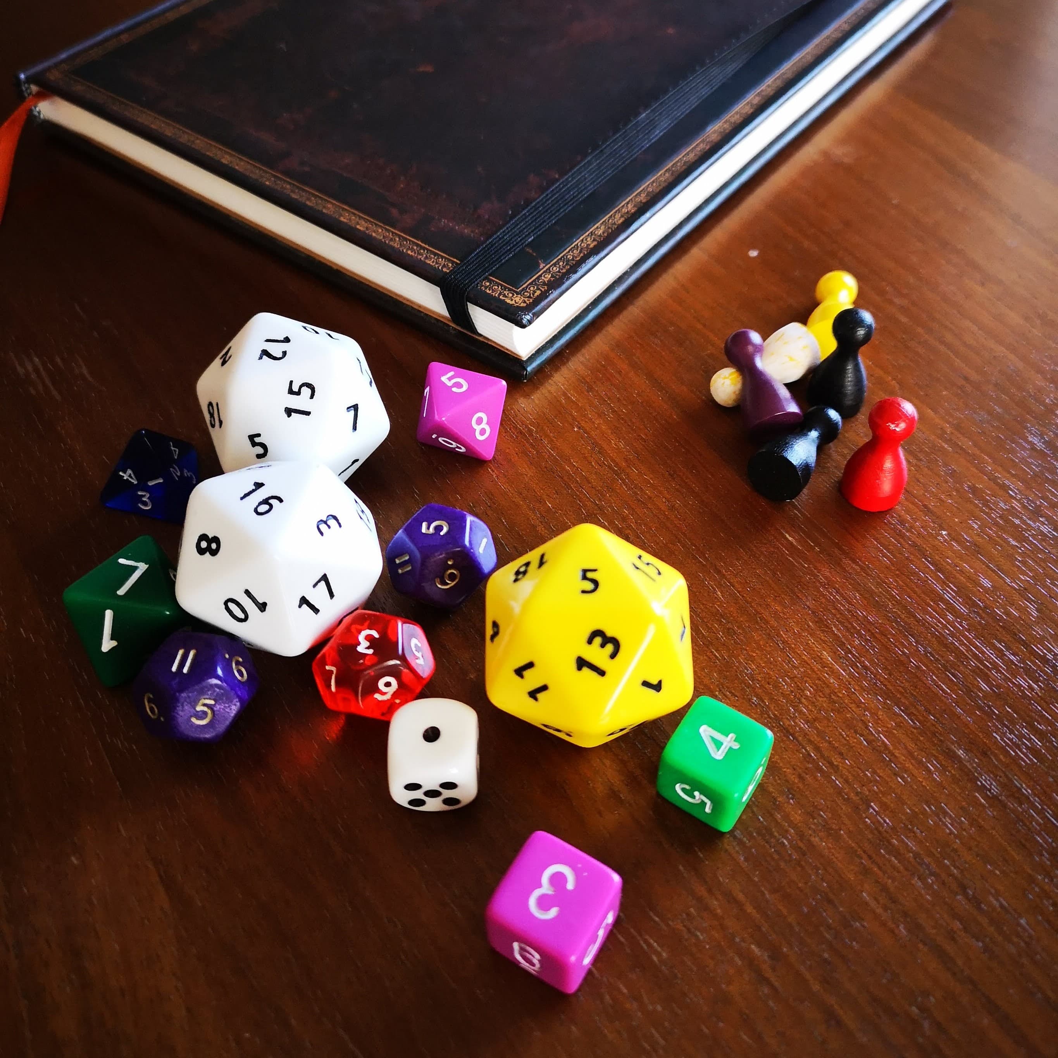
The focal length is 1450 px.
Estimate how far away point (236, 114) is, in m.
0.328
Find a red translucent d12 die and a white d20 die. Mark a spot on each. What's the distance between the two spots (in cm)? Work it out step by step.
Red translucent d12 die: pixel (373, 664), depth: about 24.2 cm
White d20 die: pixel (276, 553), depth: about 24.3 cm
Offset in the image plane: about 2.5 cm
Depth offset = 24.3 - 24.2 = 0.1 cm
Distance = sqrt(offset in the image plane^2 + depth offset^2) = sqrt(2.5^2 + 0.1^2) = 2.5 cm
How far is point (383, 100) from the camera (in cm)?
33.0
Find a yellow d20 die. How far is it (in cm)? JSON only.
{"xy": [588, 637], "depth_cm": 23.4}
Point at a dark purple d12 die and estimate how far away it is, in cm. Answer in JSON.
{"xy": [195, 686], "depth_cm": 23.8}
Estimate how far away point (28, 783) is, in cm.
24.1
